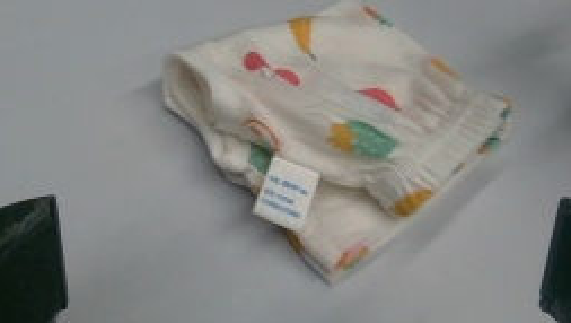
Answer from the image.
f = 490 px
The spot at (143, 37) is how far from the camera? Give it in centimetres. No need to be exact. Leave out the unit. 28
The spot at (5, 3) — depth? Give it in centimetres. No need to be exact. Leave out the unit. 27
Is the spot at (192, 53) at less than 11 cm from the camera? No.
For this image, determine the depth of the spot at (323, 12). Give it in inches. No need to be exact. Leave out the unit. 12
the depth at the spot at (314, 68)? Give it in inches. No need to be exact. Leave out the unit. 10
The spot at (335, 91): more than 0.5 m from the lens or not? No.
